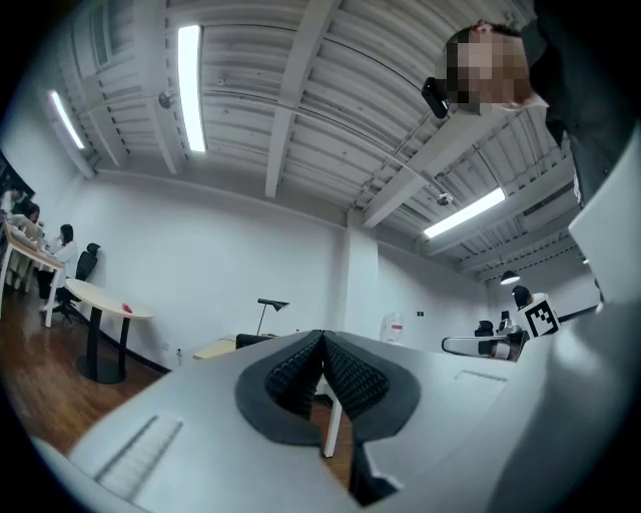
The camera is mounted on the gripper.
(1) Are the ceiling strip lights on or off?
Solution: The ceiling strip lights are on.
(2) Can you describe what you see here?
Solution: A fisheye view over a pale surface with your dark gripper fingers in front, showing a white-walled room with tables, a few people, and a beamed ceiling with strip lights.
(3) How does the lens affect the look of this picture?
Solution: It gives a wide fisheye view, with curved distortion and dark corners.
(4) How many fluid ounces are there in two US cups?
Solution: 16 fluid ounces
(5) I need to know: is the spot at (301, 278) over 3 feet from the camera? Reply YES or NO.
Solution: YES
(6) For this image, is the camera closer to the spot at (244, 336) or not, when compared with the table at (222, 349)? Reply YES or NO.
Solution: YES
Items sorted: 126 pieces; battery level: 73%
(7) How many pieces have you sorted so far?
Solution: You told me I have sorted 126 pieces.
